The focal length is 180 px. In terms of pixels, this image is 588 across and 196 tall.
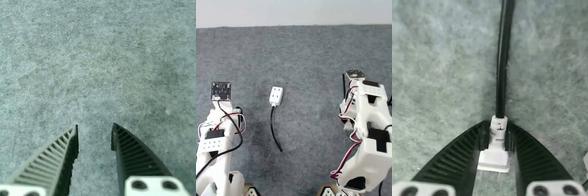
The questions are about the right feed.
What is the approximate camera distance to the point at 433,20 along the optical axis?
92 millimetres

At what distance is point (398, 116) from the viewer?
12.3 centimetres

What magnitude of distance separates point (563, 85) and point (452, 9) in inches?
2.72

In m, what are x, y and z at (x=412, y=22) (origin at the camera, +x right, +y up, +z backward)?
(-0.038, 0.037, -0.093)

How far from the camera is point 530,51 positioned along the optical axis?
0.093m

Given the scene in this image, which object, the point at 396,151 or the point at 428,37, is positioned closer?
the point at 428,37

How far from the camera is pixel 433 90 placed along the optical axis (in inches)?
4.37

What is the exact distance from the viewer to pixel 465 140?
0.104m

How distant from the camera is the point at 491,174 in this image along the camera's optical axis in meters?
0.142

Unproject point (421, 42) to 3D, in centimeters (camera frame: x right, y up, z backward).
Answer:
(-3.5, 2.9, -9.8)

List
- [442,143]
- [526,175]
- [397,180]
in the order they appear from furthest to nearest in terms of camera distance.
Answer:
[397,180], [442,143], [526,175]

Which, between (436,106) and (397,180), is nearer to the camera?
(436,106)

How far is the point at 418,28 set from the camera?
0.094 m

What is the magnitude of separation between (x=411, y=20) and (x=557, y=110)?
0.302ft

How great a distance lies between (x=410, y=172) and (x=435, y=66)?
0.096 meters

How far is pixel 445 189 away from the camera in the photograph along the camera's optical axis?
0.242 ft

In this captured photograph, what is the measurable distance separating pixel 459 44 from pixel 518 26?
0.102 feet

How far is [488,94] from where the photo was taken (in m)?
0.108

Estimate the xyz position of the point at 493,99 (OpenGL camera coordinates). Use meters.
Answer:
(0.002, -0.001, -0.110)

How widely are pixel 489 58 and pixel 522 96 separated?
2.9 cm

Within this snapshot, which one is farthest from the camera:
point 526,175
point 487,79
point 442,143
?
point 442,143

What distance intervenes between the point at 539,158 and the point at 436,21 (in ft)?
0.276

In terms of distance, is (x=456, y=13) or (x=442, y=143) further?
(x=442, y=143)
